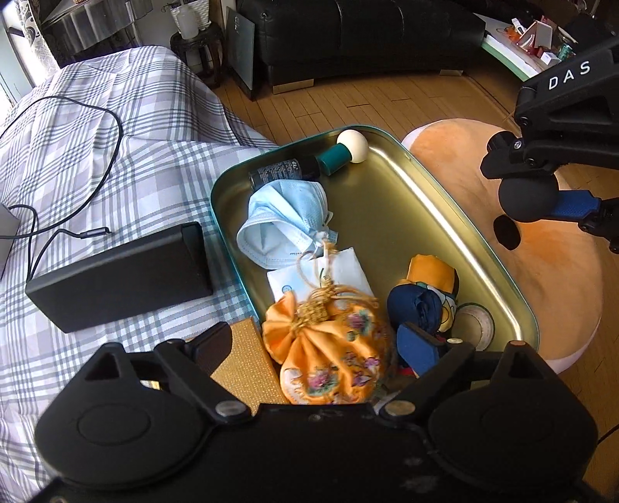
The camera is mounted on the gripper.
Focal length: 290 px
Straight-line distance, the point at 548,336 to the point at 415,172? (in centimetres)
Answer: approximately 23.8 cm
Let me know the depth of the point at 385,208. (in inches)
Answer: approximately 11.4 in
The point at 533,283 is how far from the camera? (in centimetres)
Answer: approximately 26.3 cm
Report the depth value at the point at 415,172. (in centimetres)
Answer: approximately 29.1 cm
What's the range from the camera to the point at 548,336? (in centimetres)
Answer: approximately 23.0 cm
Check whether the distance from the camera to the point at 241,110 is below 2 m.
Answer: yes
